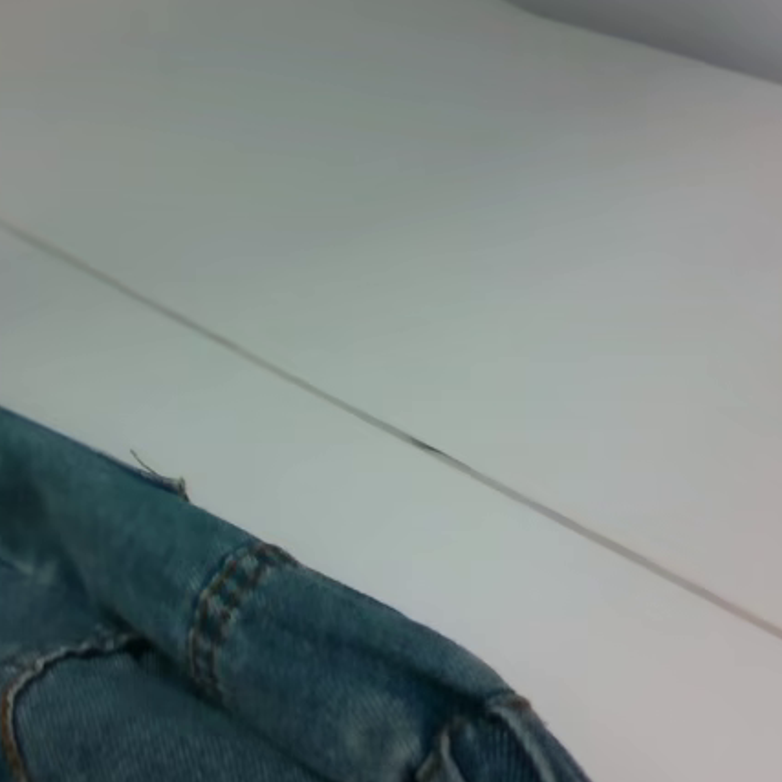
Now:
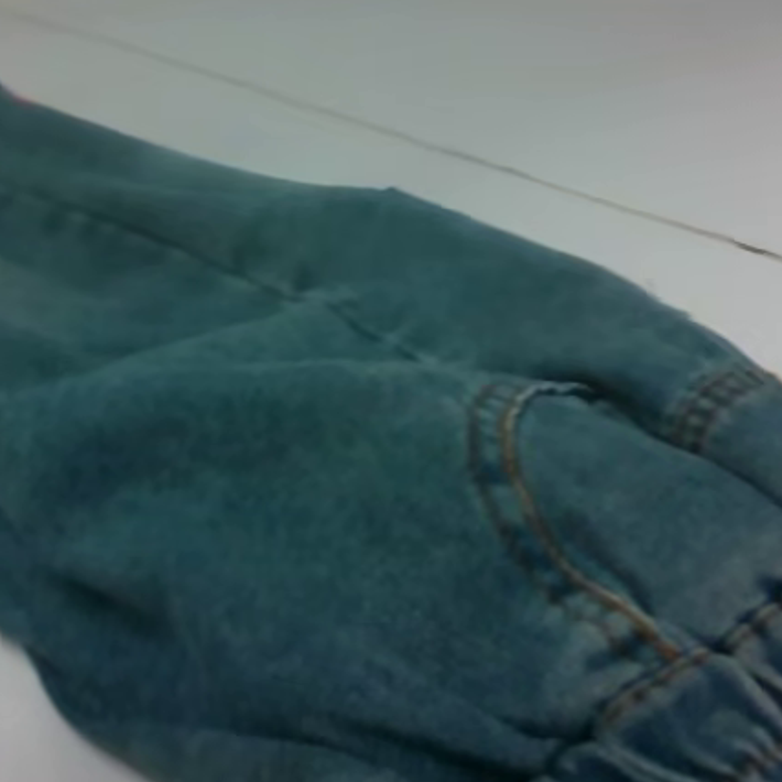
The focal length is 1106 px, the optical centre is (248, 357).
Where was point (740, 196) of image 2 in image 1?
[426, 379]
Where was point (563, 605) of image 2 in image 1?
out of view
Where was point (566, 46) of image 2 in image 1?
[303, 175]
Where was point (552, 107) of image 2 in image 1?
[275, 257]
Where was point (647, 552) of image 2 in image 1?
out of view
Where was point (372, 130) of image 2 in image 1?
[96, 286]
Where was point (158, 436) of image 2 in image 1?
out of view
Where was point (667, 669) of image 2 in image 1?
out of view
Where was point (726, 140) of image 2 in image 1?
[427, 304]
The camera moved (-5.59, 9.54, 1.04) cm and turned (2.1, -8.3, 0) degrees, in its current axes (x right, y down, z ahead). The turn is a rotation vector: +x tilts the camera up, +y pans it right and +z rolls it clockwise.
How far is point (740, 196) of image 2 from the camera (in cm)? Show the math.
Same point in image 1: (426, 379)
Lens distortion: small
Corrected for the turn = (426, 379) rotated by (-2.1, 8.3, 0) degrees = (596, 421)
Parallax in y = 421 − 196 = 225 px
Pixels from centre = 421 − 357 = 64 px
Depth = (focal length × move down − pixels from centre × move ahead) ÷ parallax = (1106 × 9.54 − 64 × 1.04) ÷ 225 = (10551.24 − 66.56) ÷ 225 = 10484.68 ÷ 225 = 46.6 cm
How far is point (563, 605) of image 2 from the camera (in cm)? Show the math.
Same point in image 1: out of view, so can't triangulate
Depth by eye ≈ 22.2 cm
